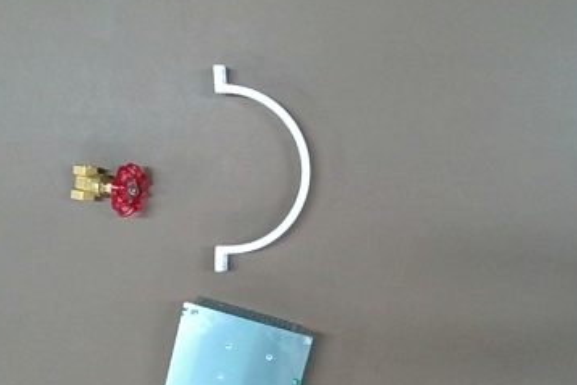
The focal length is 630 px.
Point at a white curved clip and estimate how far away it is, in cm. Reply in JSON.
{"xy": [223, 86], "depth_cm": 59.1}
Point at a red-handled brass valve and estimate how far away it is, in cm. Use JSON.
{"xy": [126, 186], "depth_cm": 59.9}
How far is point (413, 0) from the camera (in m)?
0.58
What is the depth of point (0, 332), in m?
0.68
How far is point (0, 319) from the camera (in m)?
0.68
